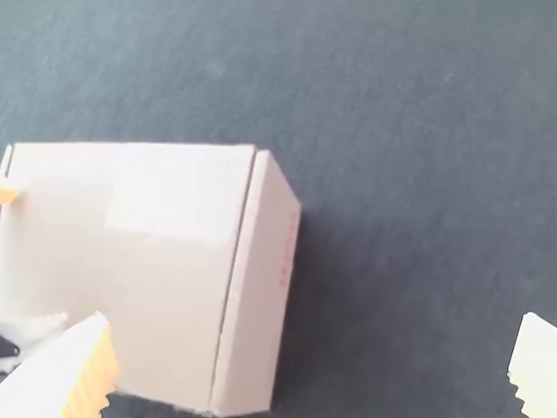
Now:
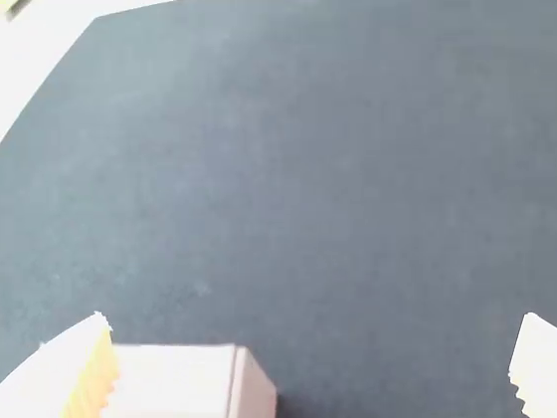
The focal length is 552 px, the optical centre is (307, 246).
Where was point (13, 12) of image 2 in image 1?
out of view
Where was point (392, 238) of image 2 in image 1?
[460, 37]
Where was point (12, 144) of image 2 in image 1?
out of view
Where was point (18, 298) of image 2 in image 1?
out of view
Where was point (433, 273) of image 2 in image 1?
[507, 88]
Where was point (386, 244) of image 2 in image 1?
[453, 42]
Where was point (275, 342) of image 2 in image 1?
[303, 143]
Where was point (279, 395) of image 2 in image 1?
[304, 214]
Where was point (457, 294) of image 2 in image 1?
[534, 120]
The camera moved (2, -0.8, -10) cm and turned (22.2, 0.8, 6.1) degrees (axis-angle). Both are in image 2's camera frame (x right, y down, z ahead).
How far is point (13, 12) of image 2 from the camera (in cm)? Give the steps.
In image 1: out of view, so can't triangulate
Depth by eye ≈ 268.9 cm
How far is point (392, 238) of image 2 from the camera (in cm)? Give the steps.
In image 1: (460, 37)
Lens distortion: too large to triangulate
Depth by eye ≈ 48.6 cm
